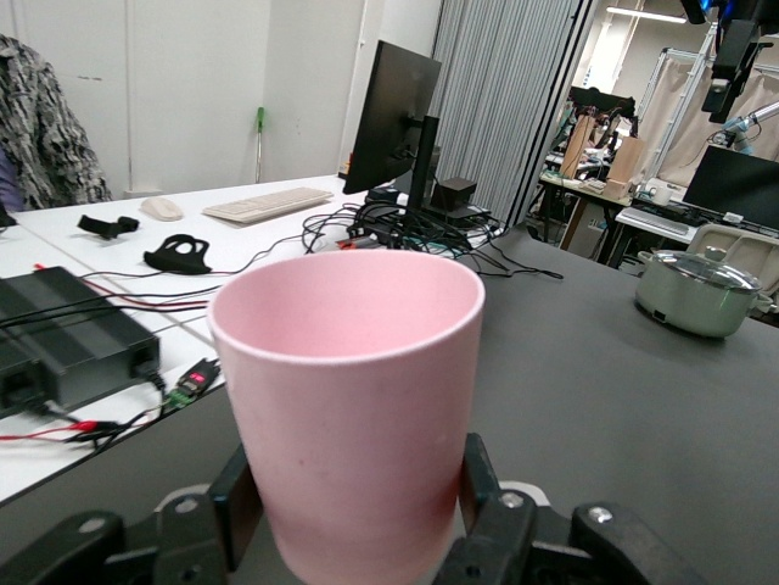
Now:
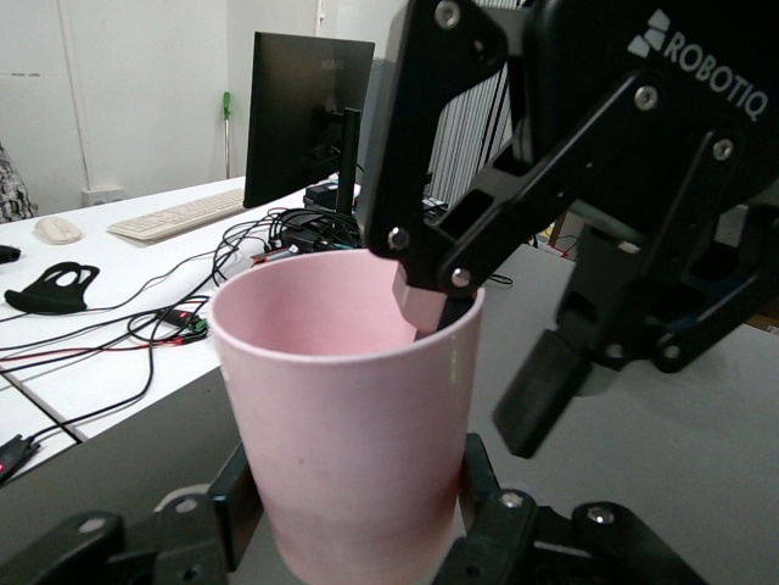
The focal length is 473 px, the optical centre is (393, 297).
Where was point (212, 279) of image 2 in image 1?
hidden
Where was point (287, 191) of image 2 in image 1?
[369, 187]
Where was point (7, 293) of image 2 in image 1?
[145, 254]
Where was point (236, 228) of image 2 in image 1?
[313, 219]
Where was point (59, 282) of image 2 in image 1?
[178, 250]
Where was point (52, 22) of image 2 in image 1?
[119, 33]
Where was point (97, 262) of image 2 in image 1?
[205, 237]
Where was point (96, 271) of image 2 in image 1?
[207, 244]
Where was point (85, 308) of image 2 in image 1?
[211, 271]
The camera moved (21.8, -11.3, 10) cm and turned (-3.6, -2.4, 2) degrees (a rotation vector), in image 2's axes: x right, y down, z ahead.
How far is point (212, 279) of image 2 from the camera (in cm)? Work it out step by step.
In image 1: hidden, so can't triangulate
Depth by eye ~ 95.5 cm
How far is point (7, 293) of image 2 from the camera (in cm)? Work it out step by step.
In image 1: (145, 254)
Lens distortion: small
Corrected for the turn = (145, 254) rotated by (3.6, 2.4, -2) degrees = (166, 233)
Shift in x = 166 - 7 = 159 px
Pixels from centre = 166 - 393 = -227 px
Depth = (focal length * move right - pixels from centre * move ahead) / shift = (473 * 21.8 - (-227) * 10) / 159 = (10311.4 - (-2270)) / 159 = 12581.4 / 159 = 79.1 cm
